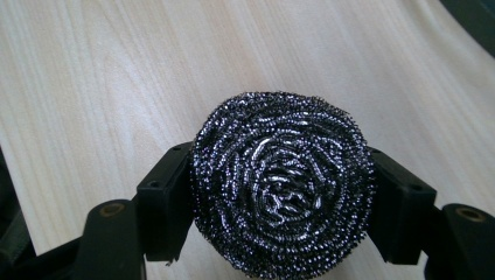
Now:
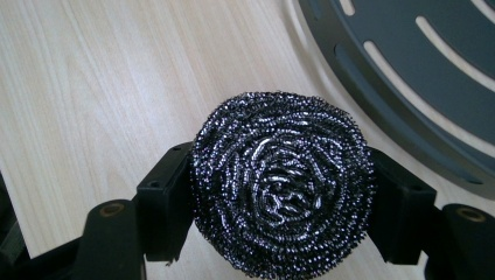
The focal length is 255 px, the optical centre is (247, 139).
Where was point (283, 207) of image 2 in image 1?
moved
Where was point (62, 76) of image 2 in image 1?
[75, 11]
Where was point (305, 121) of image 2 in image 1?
moved
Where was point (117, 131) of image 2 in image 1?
[146, 80]
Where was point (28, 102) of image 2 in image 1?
[31, 45]
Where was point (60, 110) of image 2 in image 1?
[72, 54]
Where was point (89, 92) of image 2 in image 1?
[109, 31]
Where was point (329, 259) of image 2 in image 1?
on the gripper
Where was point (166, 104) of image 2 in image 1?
[211, 44]
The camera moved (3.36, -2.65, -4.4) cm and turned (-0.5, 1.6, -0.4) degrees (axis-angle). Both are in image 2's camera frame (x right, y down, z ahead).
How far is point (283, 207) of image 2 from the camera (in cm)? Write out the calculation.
In image 1: it moved, so can't triangulate
Depth by eye ≈ 7.5 cm
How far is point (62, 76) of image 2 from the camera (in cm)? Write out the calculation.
In image 1: (75, 11)
Lens distortion: small
Corrected for the turn = (75, 11) rotated by (0.5, -1.6, 0.4) degrees = (65, 4)
Disparity in y = 4 - 76 = -72 px
Pixels from centre = 4 - 139 = -135 px
Depth = (focal length · move down - pixels from centre · move ahead) / disparity = (255 · (-2.65) - (-135) · (-4.4)) / (-72) = (-675.75 - 594) / (-72) = -1269.75 / (-72) = 17.6 cm
